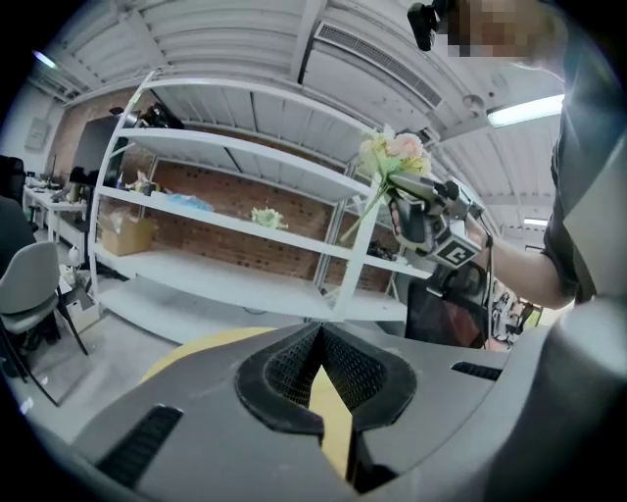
For this image, is the spot at 193,316 less than 70cm away from the camera?
=> No.
Estimate depth: the flowers at 393,154. Measure in centimeters.
=> The flowers at 393,154 sits about 21.7cm away.
From where the camera stands, is the spot at 243,196 or the spot at 325,136 closer?
=> The spot at 325,136 is nearer.
From this vantage point, how far off is the spot at 311,144, in centimeters?
=> Looks like 121.2cm.
